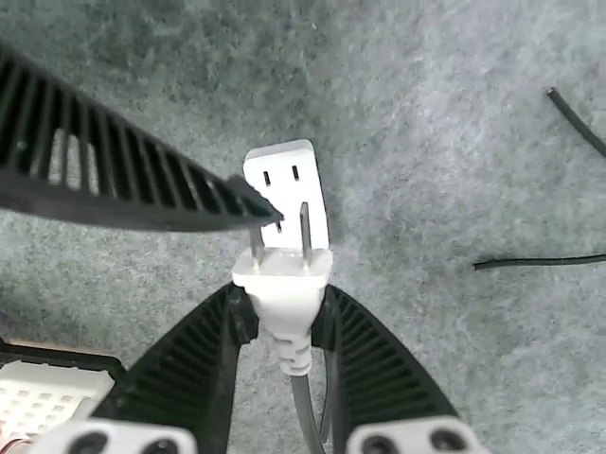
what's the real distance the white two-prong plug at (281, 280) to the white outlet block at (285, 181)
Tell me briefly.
Best guess: 7cm.
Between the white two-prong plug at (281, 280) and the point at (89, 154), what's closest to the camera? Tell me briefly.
The nearer one is the point at (89, 154).
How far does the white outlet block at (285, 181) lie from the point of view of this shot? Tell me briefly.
Somewhere near 18cm.
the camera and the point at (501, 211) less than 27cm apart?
yes
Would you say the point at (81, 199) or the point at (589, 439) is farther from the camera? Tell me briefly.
It's the point at (589, 439).
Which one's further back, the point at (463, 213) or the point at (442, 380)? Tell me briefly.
The point at (442, 380) is more distant.
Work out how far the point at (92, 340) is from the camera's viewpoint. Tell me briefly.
I'd estimate 23cm.
